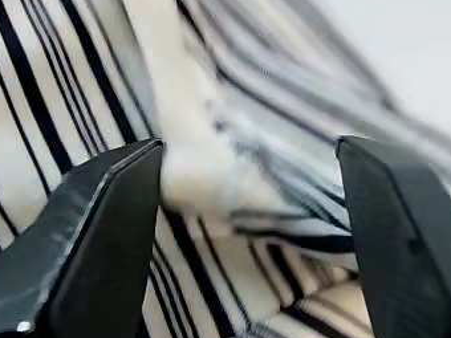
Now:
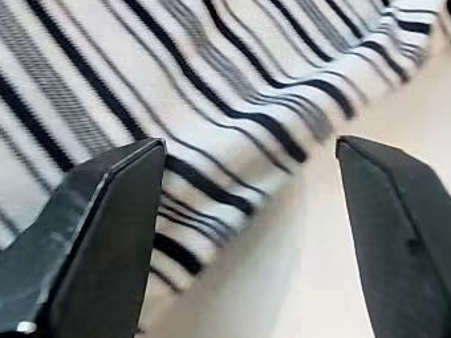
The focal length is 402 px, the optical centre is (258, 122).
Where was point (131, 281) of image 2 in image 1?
on the gripper
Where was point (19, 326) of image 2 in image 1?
on the gripper
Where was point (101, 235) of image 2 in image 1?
on the gripper
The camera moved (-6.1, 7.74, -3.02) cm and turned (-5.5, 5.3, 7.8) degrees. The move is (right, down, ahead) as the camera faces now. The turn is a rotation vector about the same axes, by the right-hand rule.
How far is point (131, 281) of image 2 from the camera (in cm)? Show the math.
Same point in image 1: it moves with the camera, so can't triangulate
Estimated depth ≈ 7.7 cm
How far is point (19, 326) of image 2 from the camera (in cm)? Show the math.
Same point in image 1: it moves with the camera, so can't triangulate
Estimated depth ≈ 5.2 cm
